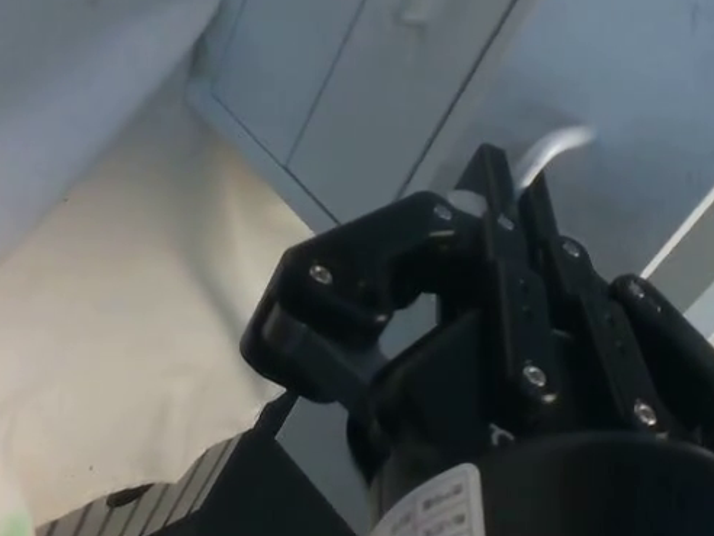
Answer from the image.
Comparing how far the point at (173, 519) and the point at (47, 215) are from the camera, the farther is the point at (173, 519).
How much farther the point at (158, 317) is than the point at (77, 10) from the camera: 27.1 centimeters.
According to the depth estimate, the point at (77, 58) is 50.2 centimeters from the camera.
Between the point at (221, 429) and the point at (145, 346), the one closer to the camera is the point at (145, 346).
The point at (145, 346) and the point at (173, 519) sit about 46.6 centimeters from each other.
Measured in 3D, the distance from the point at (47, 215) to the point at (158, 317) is 22.7 centimeters.
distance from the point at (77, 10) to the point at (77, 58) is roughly 2.7 centimeters
